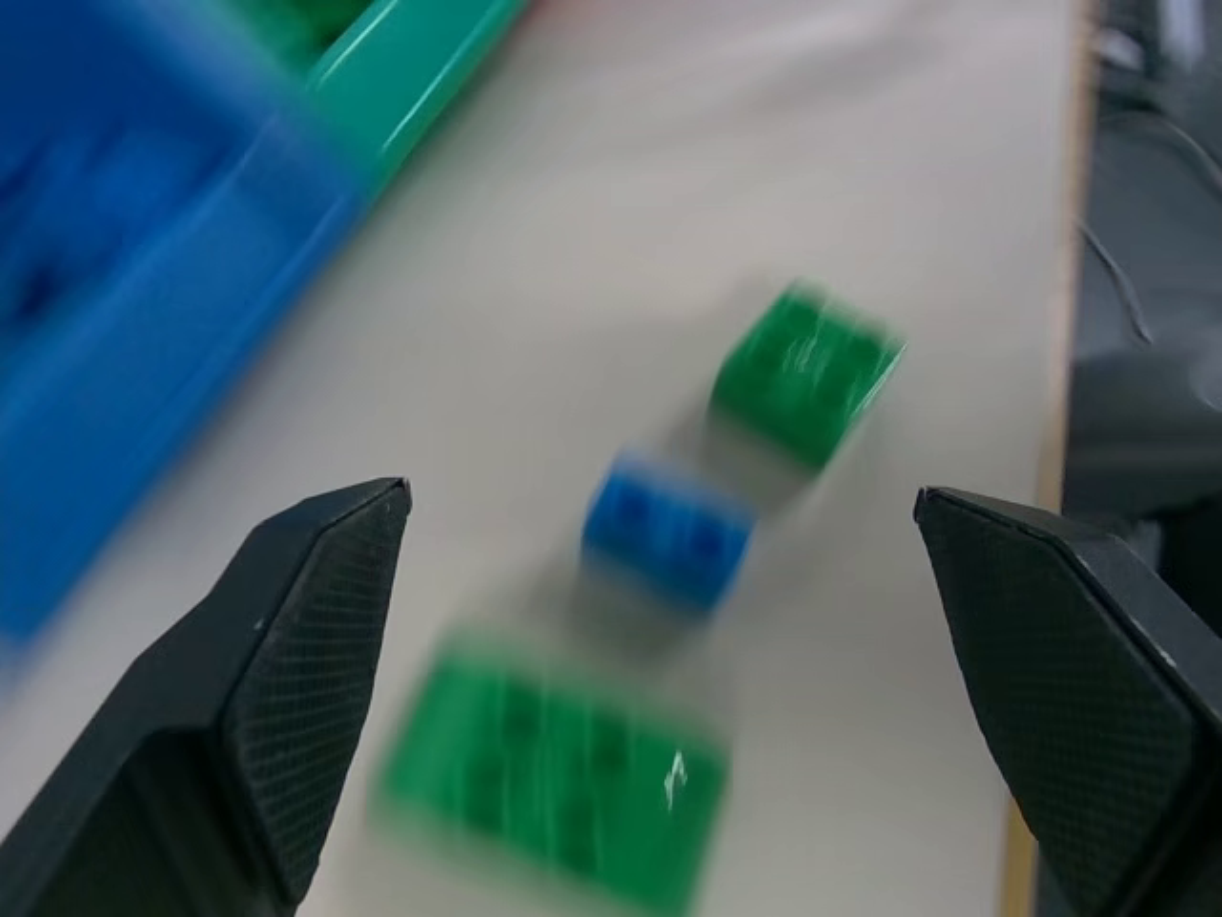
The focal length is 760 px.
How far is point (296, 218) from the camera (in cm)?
17.1
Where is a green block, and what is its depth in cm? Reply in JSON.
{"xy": [799, 381], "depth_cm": 17.9}
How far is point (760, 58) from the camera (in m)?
0.251
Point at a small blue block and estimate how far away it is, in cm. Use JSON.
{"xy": [680, 535], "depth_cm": 15.8}
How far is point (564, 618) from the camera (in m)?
0.156
